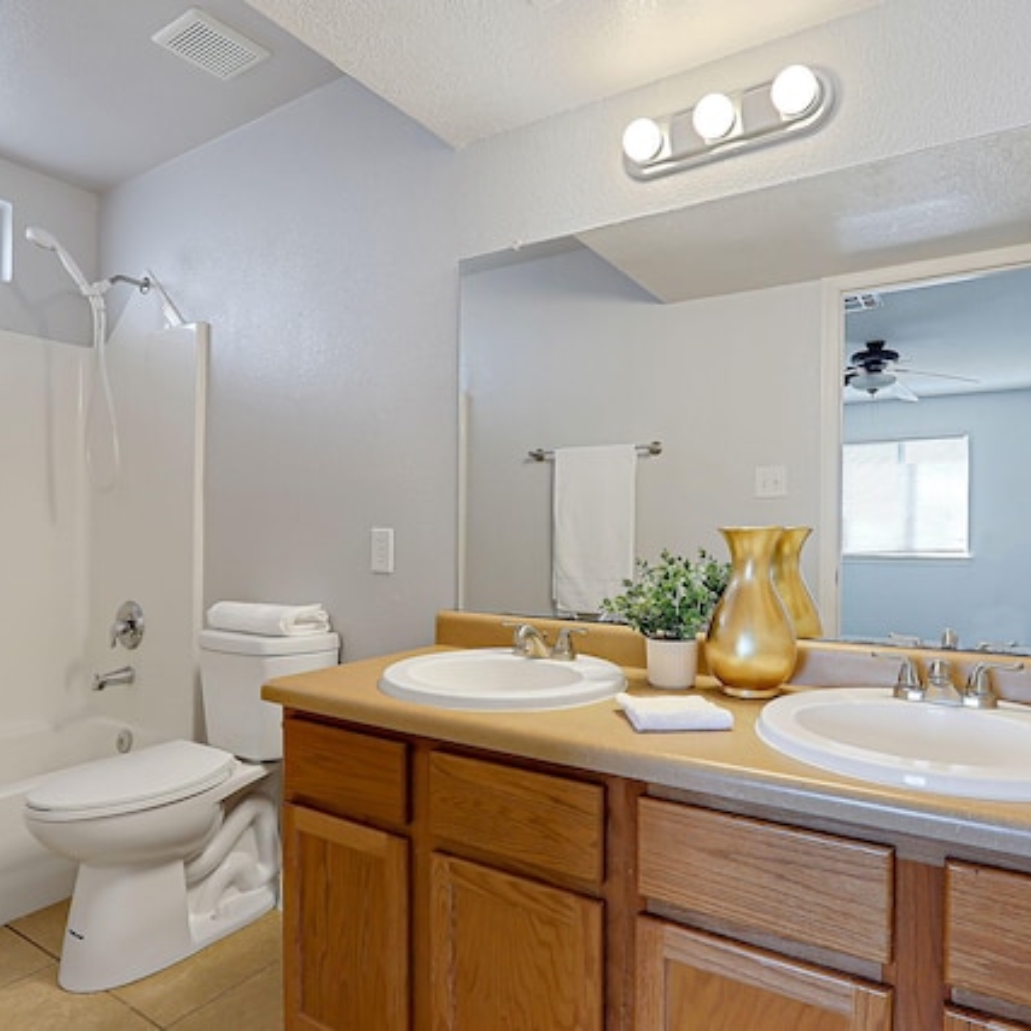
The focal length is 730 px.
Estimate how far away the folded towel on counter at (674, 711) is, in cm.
110.4
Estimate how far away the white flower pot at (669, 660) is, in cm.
138.3
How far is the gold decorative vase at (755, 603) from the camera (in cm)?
131.5
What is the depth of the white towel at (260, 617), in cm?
210.0
